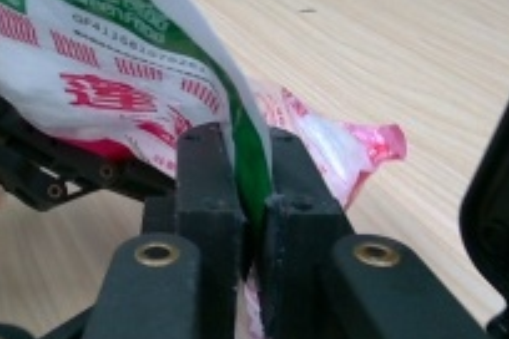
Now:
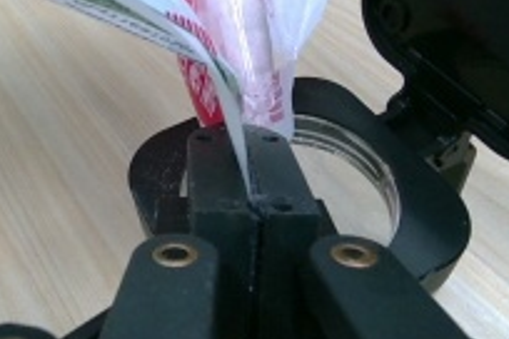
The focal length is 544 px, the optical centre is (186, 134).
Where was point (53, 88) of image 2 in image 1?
[109, 221]
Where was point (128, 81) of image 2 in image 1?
hidden
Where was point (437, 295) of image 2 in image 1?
out of view
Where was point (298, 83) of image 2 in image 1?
hidden
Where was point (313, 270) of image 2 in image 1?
on the gripper
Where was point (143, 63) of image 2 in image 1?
hidden
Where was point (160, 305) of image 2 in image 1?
on the gripper
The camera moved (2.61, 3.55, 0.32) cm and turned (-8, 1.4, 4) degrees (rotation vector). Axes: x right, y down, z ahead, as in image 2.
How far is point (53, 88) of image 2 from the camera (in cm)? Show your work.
Same point in image 1: (109, 221)
Lens distortion: small
Corrected for the turn = (109, 221) rotated by (8, -1.4, -4) degrees = (100, 150)
Parallax in y = 150 - 88 = 62 px
Pixels from centre = 150 - 134 = 16 px
Depth = (focal length · move down - pixels from centre · move ahead) / parallax = (544 · 3.55 - 16 · 0.32) / 62 = (1931.2 - 5.12) / 62 = 1926.08 / 62 = 31.1 cm
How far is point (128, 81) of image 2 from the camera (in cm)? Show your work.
Same point in image 1: hidden, so can't triangulate
Depth ≈ 30.4 cm
